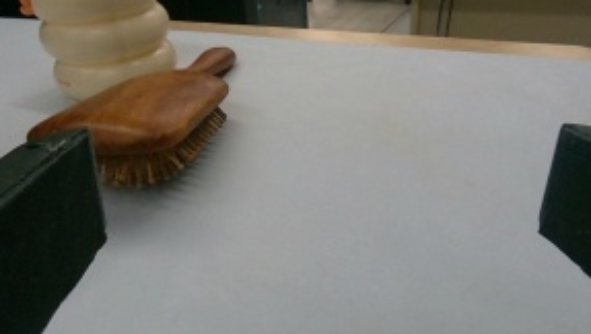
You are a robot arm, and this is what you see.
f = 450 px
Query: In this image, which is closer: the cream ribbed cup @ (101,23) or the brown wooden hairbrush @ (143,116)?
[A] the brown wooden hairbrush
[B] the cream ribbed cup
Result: [A] the brown wooden hairbrush
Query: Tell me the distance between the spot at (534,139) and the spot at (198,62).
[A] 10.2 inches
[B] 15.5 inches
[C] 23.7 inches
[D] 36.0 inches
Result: [A] 10.2 inches
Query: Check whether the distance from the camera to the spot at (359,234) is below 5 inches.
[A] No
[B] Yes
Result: [A] No
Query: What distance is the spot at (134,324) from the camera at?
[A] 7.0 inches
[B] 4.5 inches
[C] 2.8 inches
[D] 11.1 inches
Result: [A] 7.0 inches
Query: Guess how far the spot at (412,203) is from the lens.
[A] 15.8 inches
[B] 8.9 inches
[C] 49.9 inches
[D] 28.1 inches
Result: [B] 8.9 inches
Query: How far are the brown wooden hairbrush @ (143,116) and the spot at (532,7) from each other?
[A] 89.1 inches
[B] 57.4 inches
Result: [B] 57.4 inches
